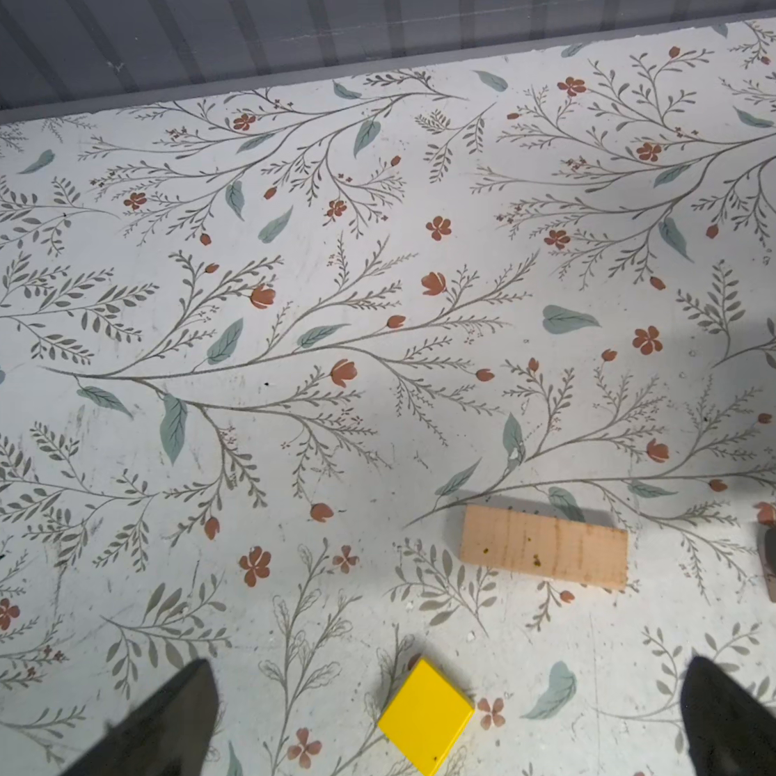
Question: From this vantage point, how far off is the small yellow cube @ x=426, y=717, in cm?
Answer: 19.5cm.

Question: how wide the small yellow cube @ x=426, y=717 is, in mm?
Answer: 29mm.

